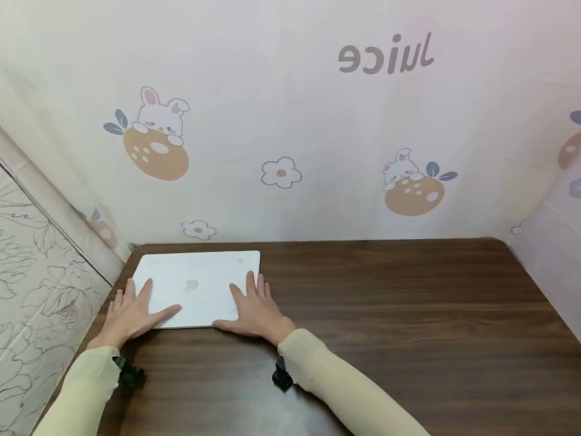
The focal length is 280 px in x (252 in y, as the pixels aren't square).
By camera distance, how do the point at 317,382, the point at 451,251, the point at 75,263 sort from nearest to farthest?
the point at 317,382
the point at 75,263
the point at 451,251

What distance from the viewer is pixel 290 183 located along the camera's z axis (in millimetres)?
626

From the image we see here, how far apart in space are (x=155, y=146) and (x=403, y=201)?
55.4cm

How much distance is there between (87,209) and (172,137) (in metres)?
0.254

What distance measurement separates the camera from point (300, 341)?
1.528 feet

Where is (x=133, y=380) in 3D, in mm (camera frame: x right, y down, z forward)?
(-272, 311, 495)

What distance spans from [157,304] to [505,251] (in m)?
0.863

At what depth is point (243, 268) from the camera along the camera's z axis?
0.684 metres

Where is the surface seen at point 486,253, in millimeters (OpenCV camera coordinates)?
(506, 102, 716)

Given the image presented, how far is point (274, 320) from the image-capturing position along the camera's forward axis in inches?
21.07

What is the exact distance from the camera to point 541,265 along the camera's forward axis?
630mm

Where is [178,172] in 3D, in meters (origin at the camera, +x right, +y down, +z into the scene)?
(-0.234, -0.104, 0.594)

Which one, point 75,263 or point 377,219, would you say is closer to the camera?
point 75,263

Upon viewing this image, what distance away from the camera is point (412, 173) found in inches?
24.22

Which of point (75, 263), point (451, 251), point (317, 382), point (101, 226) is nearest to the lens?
point (317, 382)

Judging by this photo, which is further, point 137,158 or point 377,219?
point 377,219

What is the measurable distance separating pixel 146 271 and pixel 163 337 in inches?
7.53

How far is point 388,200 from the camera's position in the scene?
668mm

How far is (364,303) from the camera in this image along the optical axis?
0.617 metres

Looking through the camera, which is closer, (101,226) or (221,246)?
(101,226)

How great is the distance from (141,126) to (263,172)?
0.800ft

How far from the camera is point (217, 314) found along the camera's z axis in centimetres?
58.3

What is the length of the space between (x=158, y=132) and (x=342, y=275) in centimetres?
52.0
